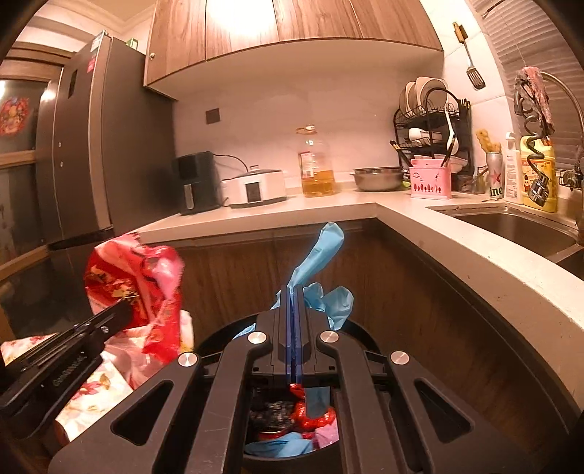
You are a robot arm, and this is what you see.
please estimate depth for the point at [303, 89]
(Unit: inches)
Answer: 42.2 inches
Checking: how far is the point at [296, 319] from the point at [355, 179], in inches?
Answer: 41.0 inches
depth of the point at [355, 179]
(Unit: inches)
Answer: 40.8 inches
